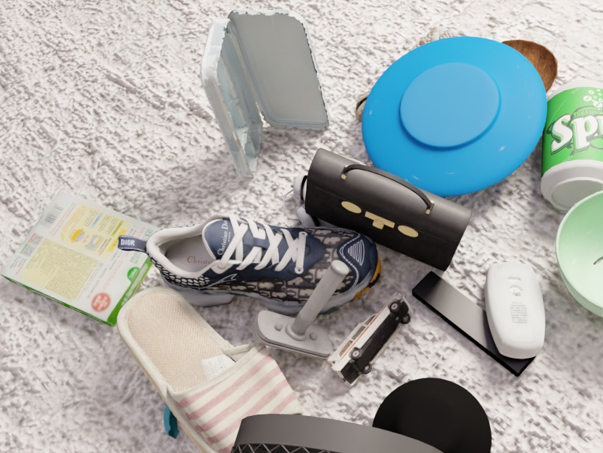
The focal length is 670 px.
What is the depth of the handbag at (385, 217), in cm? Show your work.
Edges: (304, 178), (460, 239)
True span parallel to the image plane ~ 17.2 cm
Span in the image = sqrt((460 - 304)**2 + (239 - 178)**2) = 168 px
Depth = focal length * true span / span in the image = 670 * 17.2 / 168 = 68.6 cm
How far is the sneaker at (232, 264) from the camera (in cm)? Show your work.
Edges: (117, 246), (380, 271)
True span parallel to the image plane ~ 28.6 cm
Span in the image = sqrt((380 - 117)**2 + (271 - 246)**2) = 264 px
Depth = focal length * true span / span in the image = 670 * 28.6 / 264 = 72.6 cm
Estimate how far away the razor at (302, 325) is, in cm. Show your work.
Edges: (333, 260), (312, 356)
True span parallel to the image plane ~ 10.3 cm
Span in the image = sqrt((333 - 312)**2 + (356 - 260)**2) = 98 px
Depth = focal length * true span / span in the image = 670 * 10.3 / 98 = 70.4 cm
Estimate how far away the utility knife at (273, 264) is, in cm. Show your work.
Edges: (199, 234), (339, 252)
True span parallel to the image plane ~ 16.9 cm
Span in the image = sqrt((339 - 199)**2 + (252 - 234)**2) = 141 px
Depth = focal length * true span / span in the image = 670 * 16.9 / 141 = 80.3 cm
